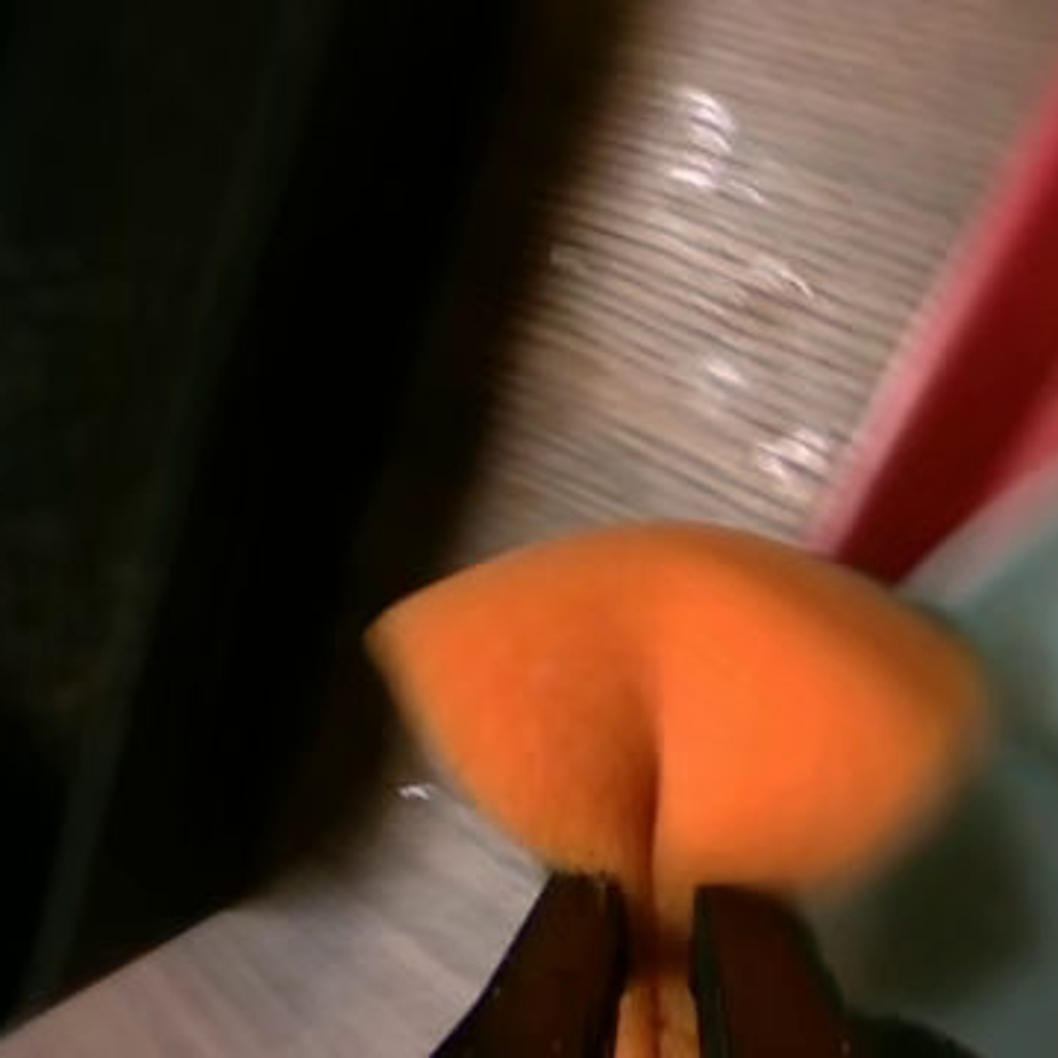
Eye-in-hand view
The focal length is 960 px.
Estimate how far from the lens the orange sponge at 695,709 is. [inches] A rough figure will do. 3in
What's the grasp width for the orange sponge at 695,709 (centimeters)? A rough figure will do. 4cm
